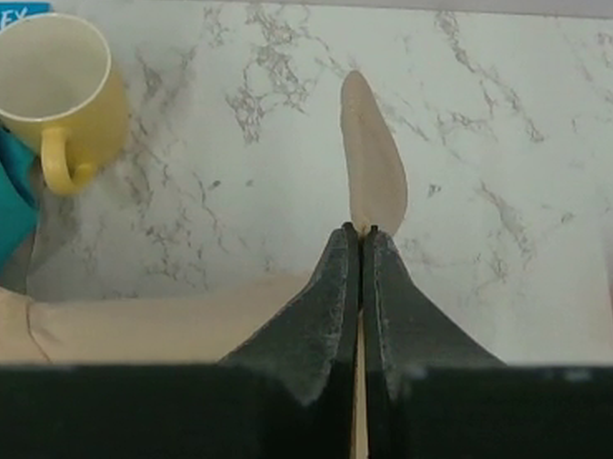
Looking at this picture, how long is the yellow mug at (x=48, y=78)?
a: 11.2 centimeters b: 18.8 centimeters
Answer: a
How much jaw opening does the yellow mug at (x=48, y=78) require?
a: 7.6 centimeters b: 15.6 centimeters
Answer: a
